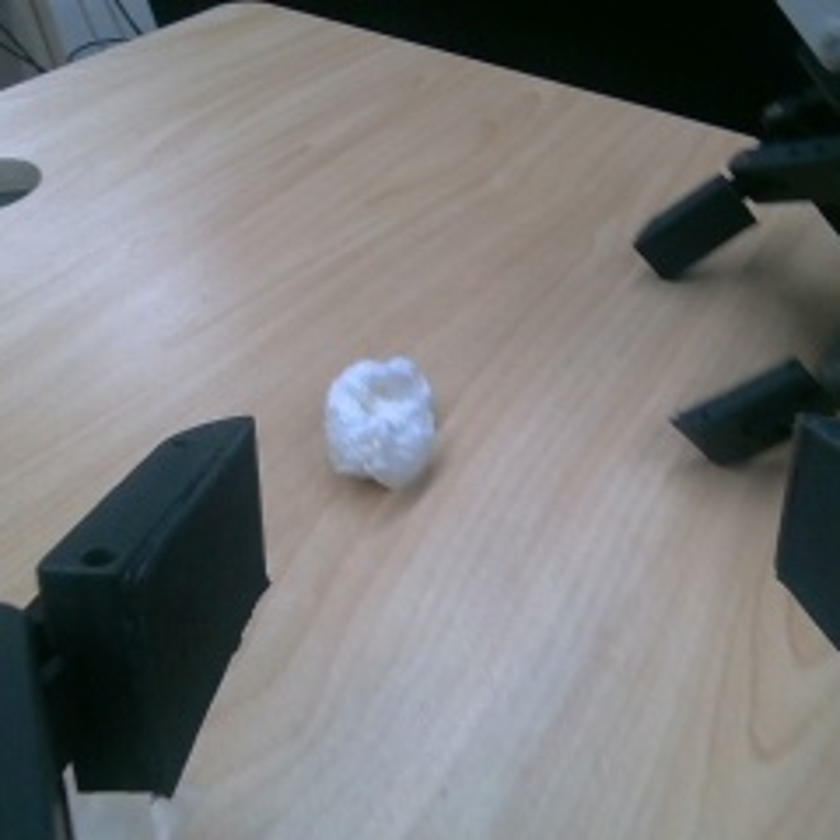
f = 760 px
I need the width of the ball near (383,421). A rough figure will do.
0.03 m
